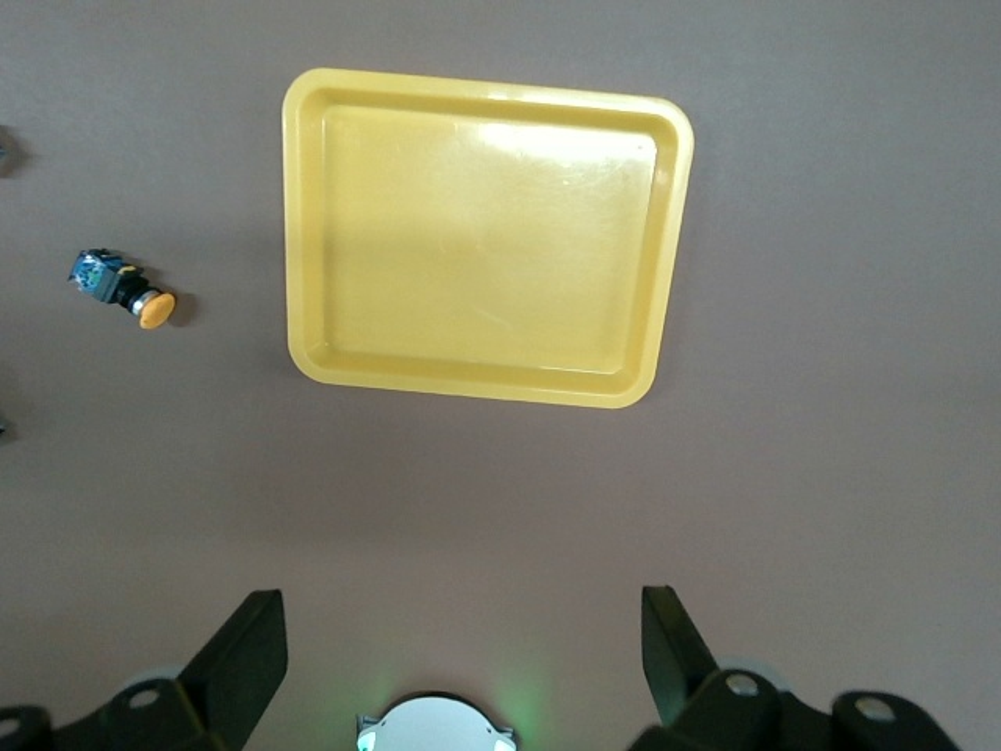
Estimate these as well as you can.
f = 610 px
The real width of the yellow tray is roughly 33 cm.
Seen from the camera, the yellow tray lies at a depth of 54 cm.
